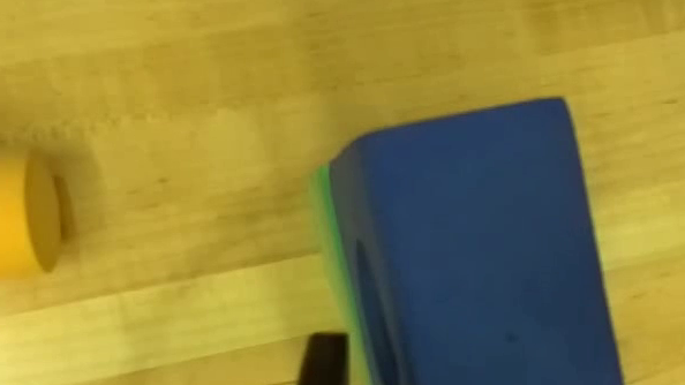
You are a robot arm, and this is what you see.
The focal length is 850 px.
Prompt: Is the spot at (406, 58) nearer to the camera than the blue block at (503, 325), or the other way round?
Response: The blue block at (503, 325).

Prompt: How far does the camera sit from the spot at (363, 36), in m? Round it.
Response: Approximately 0.29 metres.

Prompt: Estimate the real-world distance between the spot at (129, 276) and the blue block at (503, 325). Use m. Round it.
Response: Approximately 0.17 metres.

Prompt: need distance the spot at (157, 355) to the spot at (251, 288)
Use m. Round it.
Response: Approximately 0.04 metres.

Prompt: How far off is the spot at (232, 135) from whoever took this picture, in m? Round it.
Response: Approximately 0.29 metres.

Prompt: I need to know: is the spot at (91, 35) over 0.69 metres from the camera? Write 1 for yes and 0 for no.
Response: 0

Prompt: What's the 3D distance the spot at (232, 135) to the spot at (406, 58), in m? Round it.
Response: Approximately 0.06 metres.

